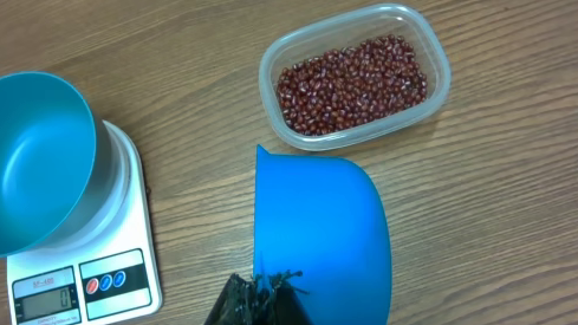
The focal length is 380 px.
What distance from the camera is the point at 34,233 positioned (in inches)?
13.83

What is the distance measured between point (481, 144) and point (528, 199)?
0.064m

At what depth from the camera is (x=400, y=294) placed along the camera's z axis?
13.87 inches

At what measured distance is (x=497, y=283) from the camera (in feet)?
1.140

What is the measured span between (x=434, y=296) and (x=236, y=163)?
0.740 feet

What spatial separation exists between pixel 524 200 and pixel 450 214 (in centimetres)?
6.7

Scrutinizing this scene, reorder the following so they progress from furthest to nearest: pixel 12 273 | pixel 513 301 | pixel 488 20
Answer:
pixel 488 20, pixel 12 273, pixel 513 301

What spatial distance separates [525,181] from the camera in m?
0.369

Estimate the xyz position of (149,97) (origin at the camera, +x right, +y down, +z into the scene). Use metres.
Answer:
(-0.162, -0.075, 0.436)

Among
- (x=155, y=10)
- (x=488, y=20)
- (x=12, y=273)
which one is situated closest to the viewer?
(x=12, y=273)

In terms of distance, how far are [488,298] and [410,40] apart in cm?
24.1

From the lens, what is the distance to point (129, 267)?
1.191 feet

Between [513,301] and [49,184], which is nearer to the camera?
[513,301]

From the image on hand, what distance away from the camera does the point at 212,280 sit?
14.64 inches

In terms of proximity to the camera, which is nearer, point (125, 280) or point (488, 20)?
point (125, 280)

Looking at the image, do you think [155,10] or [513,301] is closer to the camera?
[513,301]

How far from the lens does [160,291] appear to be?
362 mm

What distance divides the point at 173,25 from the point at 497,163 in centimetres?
39.0

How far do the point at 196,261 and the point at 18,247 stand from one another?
0.159 metres

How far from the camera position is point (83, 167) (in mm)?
379

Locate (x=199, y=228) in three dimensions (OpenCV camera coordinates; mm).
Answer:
(-92, 67, 387)

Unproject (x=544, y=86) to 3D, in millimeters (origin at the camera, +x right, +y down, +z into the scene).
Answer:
(254, -76, 393)

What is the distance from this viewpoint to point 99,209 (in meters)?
0.348
